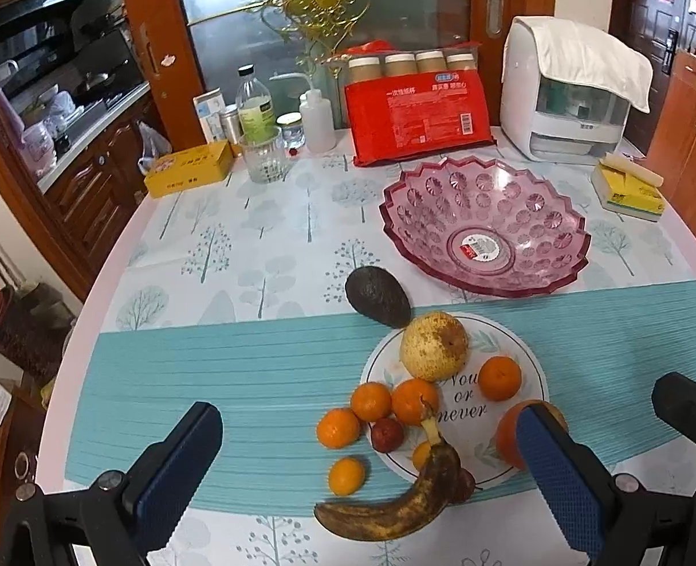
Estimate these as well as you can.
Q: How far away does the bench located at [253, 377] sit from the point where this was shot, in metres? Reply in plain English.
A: The distance from the camera to the bench located at [253, 377] is 0.379 metres.
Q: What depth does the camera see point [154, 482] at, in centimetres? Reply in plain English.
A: Point [154, 482] lies at roughly 6.6 centimetres from the camera.
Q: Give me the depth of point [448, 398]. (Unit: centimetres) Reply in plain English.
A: From where the picture was taken, point [448, 398] is about 33.9 centimetres away.
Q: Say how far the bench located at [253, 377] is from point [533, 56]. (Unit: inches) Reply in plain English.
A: The Euclidean distance from the bench located at [253, 377] to point [533, 56] measures 25.9 inches.
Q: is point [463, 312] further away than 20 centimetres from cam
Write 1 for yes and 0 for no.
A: 1
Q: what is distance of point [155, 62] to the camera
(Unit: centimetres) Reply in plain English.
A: From the viewpoint of this photo, point [155, 62] is 60.0 centimetres away.
